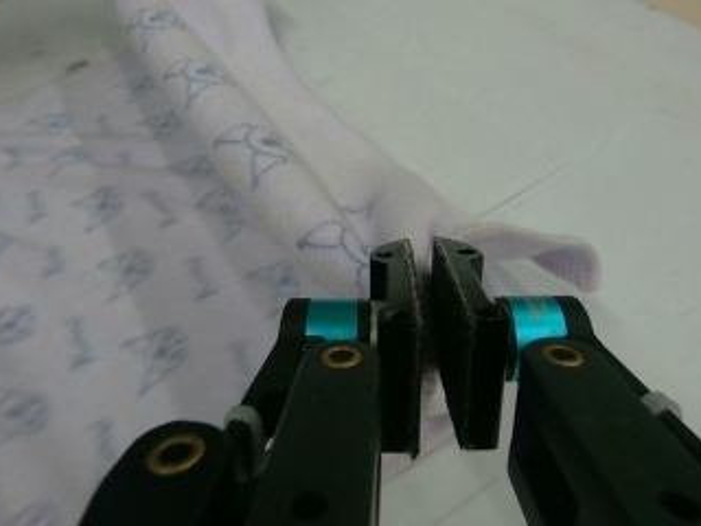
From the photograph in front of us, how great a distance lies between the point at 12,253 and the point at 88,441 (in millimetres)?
126

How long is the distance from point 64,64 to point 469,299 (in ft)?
1.299

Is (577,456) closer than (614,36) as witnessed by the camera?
Yes

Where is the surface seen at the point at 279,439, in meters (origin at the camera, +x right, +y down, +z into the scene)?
(-0.008, 0.021, 0.056)

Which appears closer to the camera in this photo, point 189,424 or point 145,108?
point 189,424

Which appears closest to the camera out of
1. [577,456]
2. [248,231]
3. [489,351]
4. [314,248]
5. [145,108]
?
[577,456]

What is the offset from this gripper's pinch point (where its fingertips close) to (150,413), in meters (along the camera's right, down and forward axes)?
(-0.091, 0.050, 0.075)

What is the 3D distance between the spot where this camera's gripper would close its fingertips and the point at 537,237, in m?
0.088

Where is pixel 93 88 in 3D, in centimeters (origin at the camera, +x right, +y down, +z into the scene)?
(-17.9, -12.1, 33.7)

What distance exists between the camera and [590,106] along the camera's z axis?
9.73 inches

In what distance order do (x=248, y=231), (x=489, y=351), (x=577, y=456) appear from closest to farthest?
(x=577, y=456) < (x=489, y=351) < (x=248, y=231)

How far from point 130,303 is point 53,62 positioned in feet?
0.847

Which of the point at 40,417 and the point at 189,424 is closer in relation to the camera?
the point at 189,424

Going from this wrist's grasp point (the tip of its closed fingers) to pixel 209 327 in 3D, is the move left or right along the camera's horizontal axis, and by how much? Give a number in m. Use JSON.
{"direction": "left", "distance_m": 0.073}

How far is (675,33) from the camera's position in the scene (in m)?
0.270

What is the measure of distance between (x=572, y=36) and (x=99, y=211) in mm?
289

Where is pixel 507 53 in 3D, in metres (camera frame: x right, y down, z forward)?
(0.093, -0.124, 0.278)

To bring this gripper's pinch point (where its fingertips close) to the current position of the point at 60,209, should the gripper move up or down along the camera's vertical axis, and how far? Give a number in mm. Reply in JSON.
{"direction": "up", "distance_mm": 38}

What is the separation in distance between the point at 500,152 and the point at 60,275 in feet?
0.746

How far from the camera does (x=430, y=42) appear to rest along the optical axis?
0.295 meters

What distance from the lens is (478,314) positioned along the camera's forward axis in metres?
0.081

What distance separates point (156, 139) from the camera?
0.950ft

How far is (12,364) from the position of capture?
21.3 centimetres

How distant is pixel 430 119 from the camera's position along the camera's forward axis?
257 mm

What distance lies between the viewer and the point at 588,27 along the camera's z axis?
0.280 metres

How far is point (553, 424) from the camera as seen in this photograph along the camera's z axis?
2.41 inches

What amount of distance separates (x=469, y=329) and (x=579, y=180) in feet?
0.577
